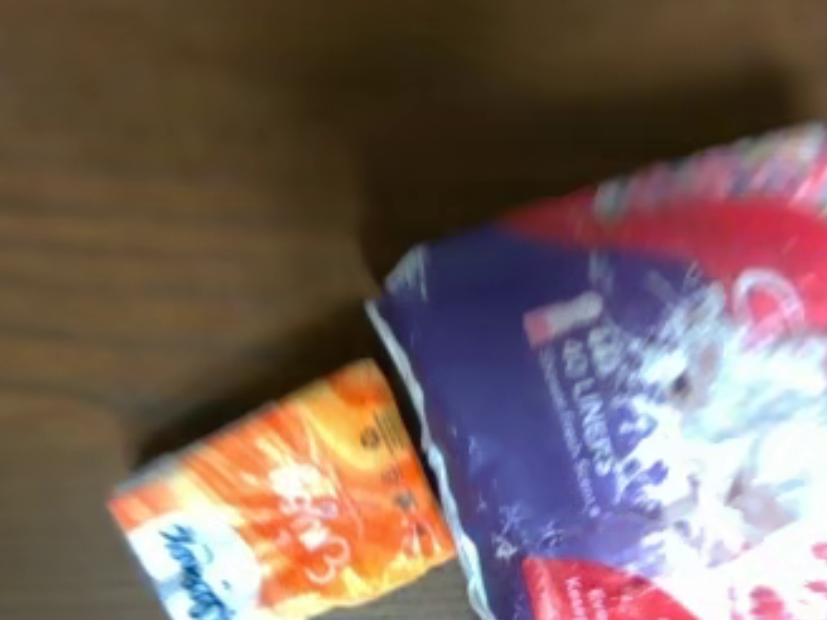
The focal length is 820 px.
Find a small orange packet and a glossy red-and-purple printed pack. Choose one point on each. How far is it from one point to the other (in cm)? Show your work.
Small orange packet: at (281, 520), depth ≈ 19.8 cm
Glossy red-and-purple printed pack: at (666, 344), depth ≈ 17.0 cm
Offset across the image ≈ 9.3 cm
Depth offset = 19.8 - 17.0 = 2.8 cm
Straight-line distance = √(offset across the image² + depth offset²) = √(9.3² + 2.8²) = 9.7 cm
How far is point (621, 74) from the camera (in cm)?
22.8
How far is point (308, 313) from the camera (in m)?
0.23
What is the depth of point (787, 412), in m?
0.17
